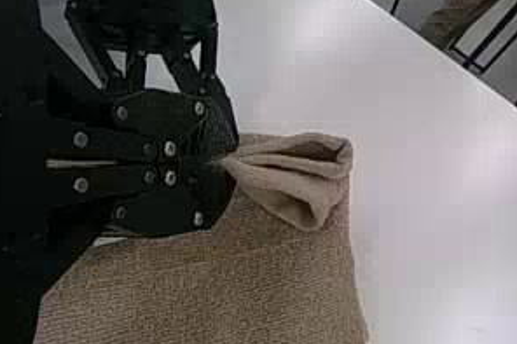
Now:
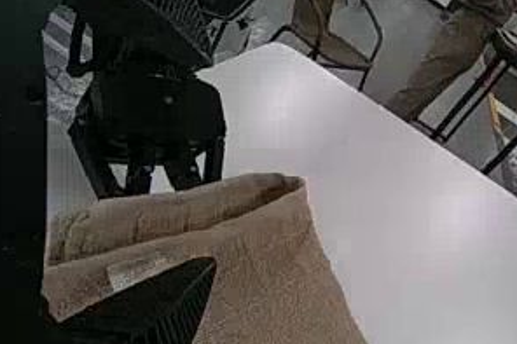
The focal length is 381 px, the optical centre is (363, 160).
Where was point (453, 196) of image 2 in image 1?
[462, 116]
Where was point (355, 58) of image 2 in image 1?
out of view
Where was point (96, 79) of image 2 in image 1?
moved
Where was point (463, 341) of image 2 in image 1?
[445, 255]
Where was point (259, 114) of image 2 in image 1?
[253, 18]
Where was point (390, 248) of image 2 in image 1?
[380, 161]
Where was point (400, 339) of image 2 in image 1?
[376, 247]
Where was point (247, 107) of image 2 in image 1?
[240, 10]
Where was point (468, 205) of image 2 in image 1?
[479, 126]
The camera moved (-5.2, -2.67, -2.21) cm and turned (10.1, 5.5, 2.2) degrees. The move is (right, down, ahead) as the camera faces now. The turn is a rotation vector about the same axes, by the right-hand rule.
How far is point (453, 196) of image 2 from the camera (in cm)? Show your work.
Match in image 1: (462, 116)
Lens distortion: small
Without the rotation = (462, 116) rotated by (-10.1, -5.5, -2.2) degrees = (423, 181)
Shift in x = 423 − 453 = -30 px
Pixels from centre = 423 − 363 = 60 px
Depth = (focal length × move right − pixels from centre × move ahead) / shift = (381 × (-5.2) − 60 × (-2.21)) / (-30) = (-1981.2 − (-132.6)) / (-30) = -1848.6 / (-30) = 61.6 cm
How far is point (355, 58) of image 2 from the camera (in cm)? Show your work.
Match in image 1: out of view, so can't triangulate
Estimated depth ≈ 203.7 cm
